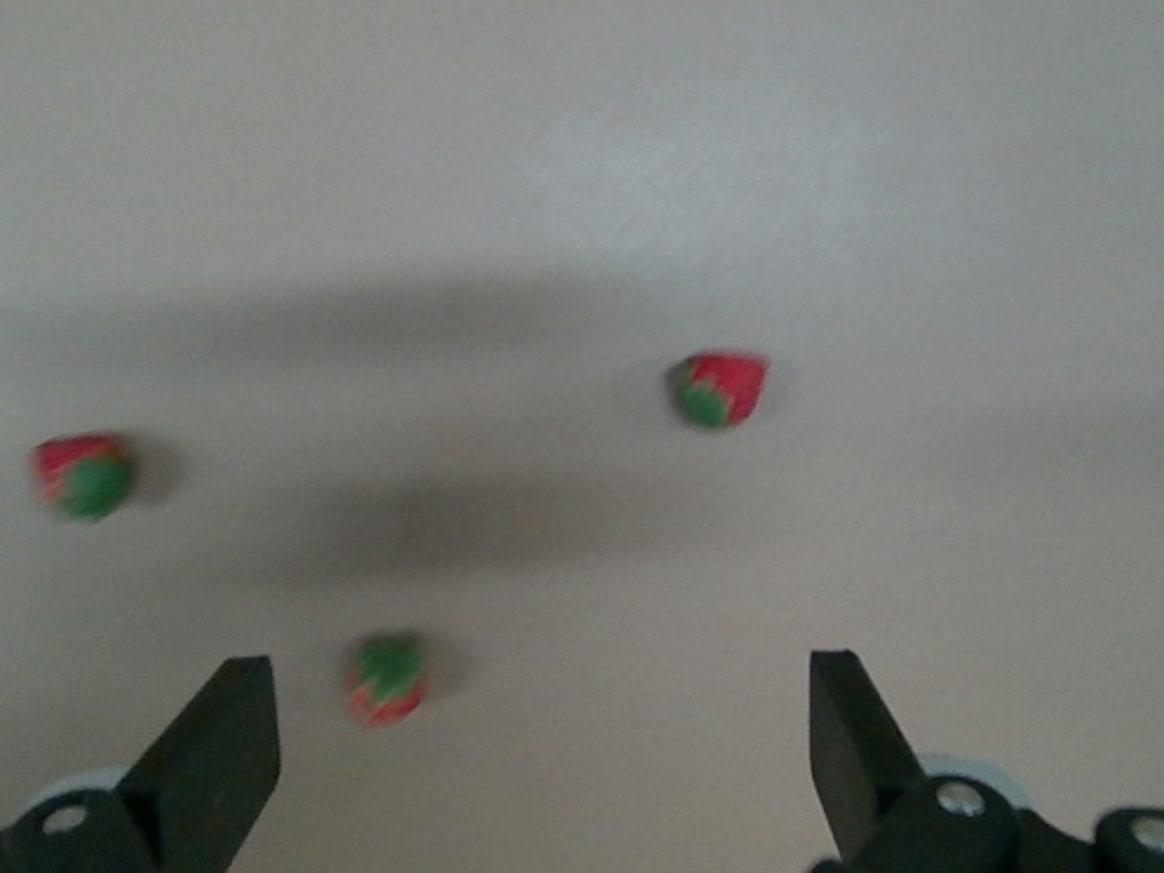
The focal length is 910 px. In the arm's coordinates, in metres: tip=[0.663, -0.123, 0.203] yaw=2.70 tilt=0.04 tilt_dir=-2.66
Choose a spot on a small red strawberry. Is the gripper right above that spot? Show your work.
Small red strawberry: pixel (716, 383)
Spot straight below the gripper: (560, 443)
Gap right in the picture ~ 0.061 m
Gap up in the picture ~ 0.025 m
Picture right, in the arm's axes = (cos(yaw), sin(yaw)) = (cos(2.70), sin(2.70)) = (-0.904, 0.427)
Picture up, in the arm's axes = (-sin(yaw), cos(yaw)) = (-0.427, -0.904)
Move = gap right * picture right + gap up * picture up = 0.061 * (-0.904, 0.427) + 0.025 * (-0.427, -0.904) = (-0.066, 0.003) m
New position = tip + move = (0.663, -0.123) + (-0.066, 0.003) = (0.597, -0.120) m
Length of the move = sqrt((-0.066)**2 + 0.003**2) = 0.066 m
Lined up (within 0.02 m)? 0.066 >= 0.02, so no
